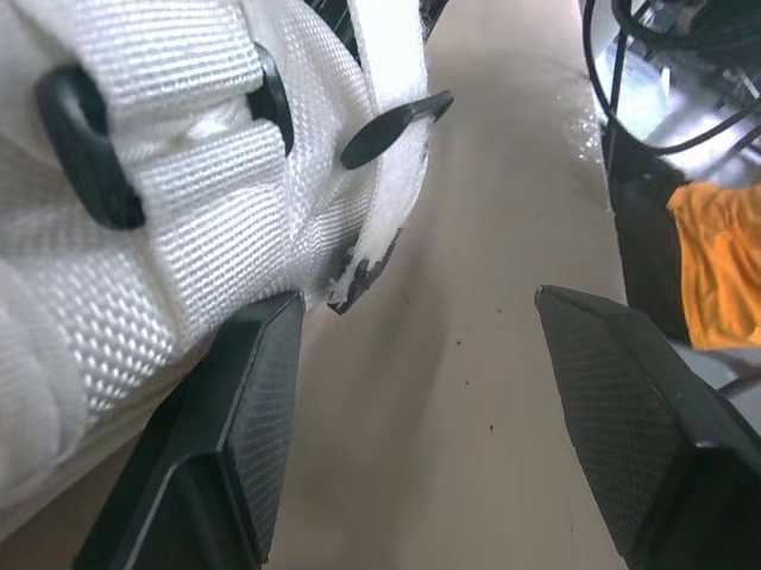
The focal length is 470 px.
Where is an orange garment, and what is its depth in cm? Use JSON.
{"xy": [717, 219], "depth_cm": 79.6}
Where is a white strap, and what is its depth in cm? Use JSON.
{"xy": [387, 26], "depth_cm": 8.6}
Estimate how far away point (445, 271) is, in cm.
15.0
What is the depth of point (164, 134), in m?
0.060
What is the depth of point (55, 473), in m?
0.065
